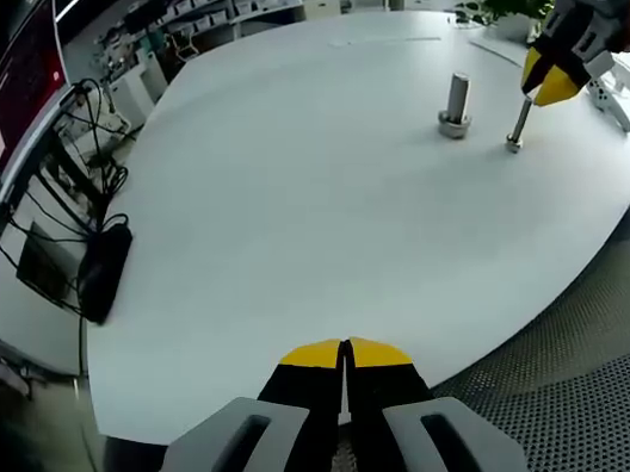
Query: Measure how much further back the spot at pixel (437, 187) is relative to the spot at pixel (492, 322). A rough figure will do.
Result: Approx. 64 mm
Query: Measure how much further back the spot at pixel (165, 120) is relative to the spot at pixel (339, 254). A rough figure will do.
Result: Approx. 223 mm
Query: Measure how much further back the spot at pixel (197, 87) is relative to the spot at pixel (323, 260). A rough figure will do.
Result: Approx. 296 mm
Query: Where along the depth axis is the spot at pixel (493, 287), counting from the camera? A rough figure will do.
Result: Approx. 135 mm
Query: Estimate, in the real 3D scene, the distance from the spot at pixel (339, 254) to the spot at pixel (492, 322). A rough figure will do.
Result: Approx. 114 mm
